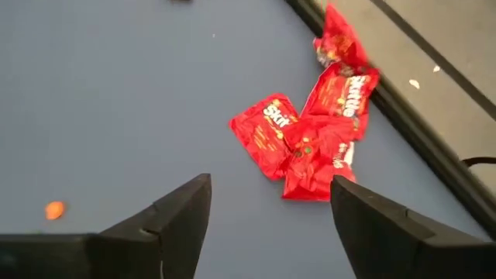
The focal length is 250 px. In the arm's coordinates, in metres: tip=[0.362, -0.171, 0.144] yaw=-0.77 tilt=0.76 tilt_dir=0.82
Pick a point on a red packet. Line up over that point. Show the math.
Red packet: pixel (257, 125)
Where the gripper would land: (263, 218)
Error right in the picture ≈ -0.006 m
Error up in the picture ≈ 0.096 m
Picture right, in the arm's axes = (cos(yaw), sin(yaw)) = (cos(-0.77), sin(-0.77)) = (0.718, -0.696)
Picture up, in the arm's axes = (-sin(yaw), cos(yaw)) = (0.696, 0.718)
Move = error right × picture right + error up × picture up = -0.006 × (0.718, -0.696) + 0.096 × (0.696, 0.718) = (0.063, 0.073) m
Goal = tip + move = (0.362, -0.171) + (0.063, 0.073) = (0.425, -0.098) m
Distance to move = √(0.063² + 0.073²) = 0.096 m
Lined up before the move (within 0.02 m)? 0.096 ≥ 0.02, so no
